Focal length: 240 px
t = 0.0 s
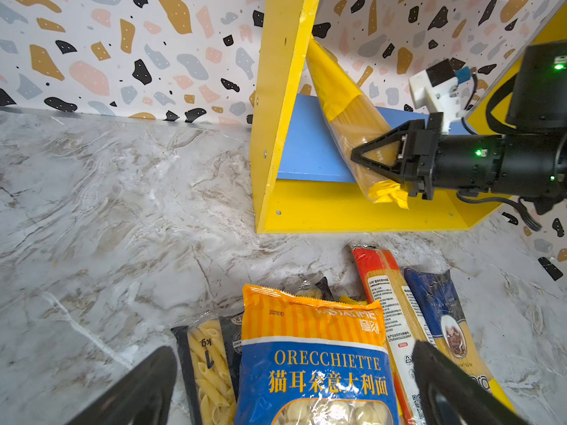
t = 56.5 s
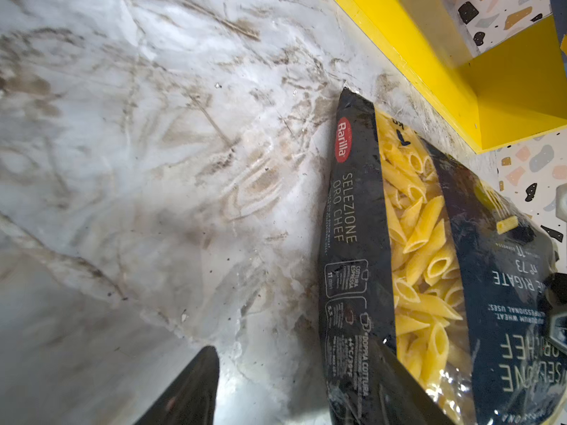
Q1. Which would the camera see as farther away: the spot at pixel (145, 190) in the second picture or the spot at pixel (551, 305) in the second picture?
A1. the spot at pixel (551, 305) in the second picture

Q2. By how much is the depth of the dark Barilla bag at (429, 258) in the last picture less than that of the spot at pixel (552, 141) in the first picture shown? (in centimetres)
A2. 6.5 centimetres

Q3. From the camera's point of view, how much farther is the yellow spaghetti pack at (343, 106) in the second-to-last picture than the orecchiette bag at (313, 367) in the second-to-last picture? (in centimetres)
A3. 12.1 centimetres

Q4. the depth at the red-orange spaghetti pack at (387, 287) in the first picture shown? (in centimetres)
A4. 36.5 centimetres

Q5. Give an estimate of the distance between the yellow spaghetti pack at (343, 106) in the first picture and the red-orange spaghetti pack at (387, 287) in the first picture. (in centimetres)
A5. 26.4 centimetres

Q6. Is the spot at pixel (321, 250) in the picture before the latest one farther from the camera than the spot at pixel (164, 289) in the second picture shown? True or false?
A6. true

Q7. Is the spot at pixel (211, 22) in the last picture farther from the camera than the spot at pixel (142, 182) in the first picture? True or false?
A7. false

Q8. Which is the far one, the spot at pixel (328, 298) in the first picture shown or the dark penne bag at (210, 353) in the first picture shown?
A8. the spot at pixel (328, 298) in the first picture shown

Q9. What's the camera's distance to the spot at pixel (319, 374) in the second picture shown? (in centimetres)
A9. 16.5 centimetres

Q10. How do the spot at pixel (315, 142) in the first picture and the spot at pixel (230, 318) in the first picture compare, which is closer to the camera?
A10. the spot at pixel (230, 318) in the first picture

